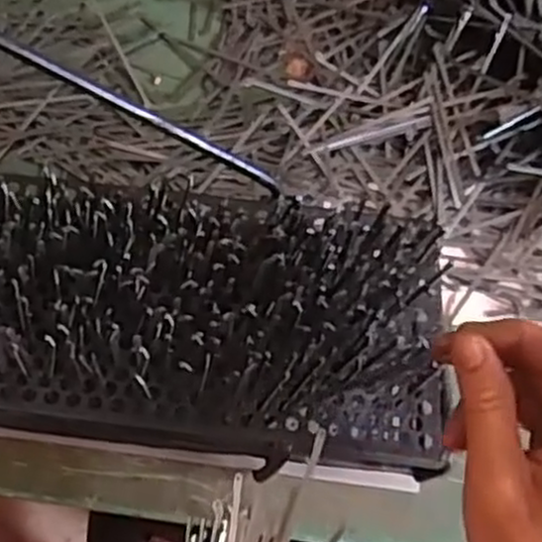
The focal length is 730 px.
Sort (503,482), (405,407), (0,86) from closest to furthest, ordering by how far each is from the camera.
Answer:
(503,482) → (405,407) → (0,86)

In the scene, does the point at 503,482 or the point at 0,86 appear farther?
the point at 0,86

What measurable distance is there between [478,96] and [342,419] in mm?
290

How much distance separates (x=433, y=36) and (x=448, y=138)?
8.8cm

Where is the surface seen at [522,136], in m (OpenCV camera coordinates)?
(0.187, -0.103, 0.578)

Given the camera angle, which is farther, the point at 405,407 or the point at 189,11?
the point at 189,11

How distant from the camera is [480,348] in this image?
1.036 feet

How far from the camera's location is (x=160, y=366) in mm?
398

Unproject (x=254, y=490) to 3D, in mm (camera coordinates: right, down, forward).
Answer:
(-12, 132, 457)

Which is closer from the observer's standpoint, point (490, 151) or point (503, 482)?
point (503, 482)

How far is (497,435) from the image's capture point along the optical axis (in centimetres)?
30.8

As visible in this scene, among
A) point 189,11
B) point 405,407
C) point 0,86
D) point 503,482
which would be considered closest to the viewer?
point 503,482

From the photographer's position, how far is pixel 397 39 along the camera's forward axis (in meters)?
0.598

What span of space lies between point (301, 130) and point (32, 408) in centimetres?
29.3

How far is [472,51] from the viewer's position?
0.597 meters

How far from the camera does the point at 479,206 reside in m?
0.570

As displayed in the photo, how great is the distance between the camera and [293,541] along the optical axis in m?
0.356

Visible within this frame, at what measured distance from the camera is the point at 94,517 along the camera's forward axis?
933 mm

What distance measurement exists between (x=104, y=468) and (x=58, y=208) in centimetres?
17.2

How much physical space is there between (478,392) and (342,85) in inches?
13.04

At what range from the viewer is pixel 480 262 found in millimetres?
555

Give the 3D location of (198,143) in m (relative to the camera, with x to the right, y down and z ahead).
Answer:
(-0.041, -0.072, 0.403)

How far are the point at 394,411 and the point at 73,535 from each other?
2.364ft
